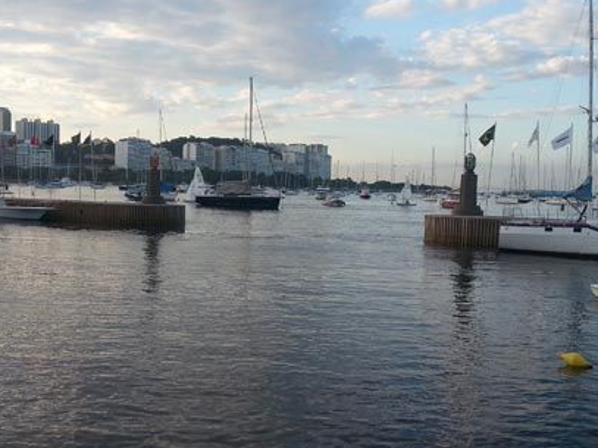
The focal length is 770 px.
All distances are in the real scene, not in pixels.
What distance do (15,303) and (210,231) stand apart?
45801mm

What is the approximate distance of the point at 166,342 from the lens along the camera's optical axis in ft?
68.8

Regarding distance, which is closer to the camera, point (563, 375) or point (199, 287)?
point (563, 375)

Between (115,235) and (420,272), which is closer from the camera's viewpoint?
(420,272)

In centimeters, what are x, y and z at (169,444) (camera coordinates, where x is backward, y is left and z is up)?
(-1339, 226, -384)

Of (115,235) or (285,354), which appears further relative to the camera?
(115,235)

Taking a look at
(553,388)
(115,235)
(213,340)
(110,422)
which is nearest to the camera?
(110,422)

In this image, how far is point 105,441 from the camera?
13459 mm

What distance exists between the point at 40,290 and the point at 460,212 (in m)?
41.3

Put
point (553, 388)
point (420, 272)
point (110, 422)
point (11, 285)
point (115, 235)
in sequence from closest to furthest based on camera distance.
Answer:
point (110, 422) < point (553, 388) < point (11, 285) < point (420, 272) < point (115, 235)

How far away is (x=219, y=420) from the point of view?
14.7m

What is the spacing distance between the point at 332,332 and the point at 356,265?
866 inches

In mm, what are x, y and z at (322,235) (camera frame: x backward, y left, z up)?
(-72062, -2170, -1096)

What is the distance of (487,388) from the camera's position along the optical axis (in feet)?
58.5

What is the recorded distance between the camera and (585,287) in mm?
37402

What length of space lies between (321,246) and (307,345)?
3813cm

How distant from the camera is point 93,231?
67.7 meters

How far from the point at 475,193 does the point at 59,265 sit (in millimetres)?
36479

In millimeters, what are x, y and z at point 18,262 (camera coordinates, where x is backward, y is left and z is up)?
(-40359, 14964, -2045)

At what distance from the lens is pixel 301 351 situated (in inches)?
811

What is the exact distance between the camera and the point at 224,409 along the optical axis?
15406mm

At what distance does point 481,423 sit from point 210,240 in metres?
47.6

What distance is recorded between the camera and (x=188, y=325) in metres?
23.7
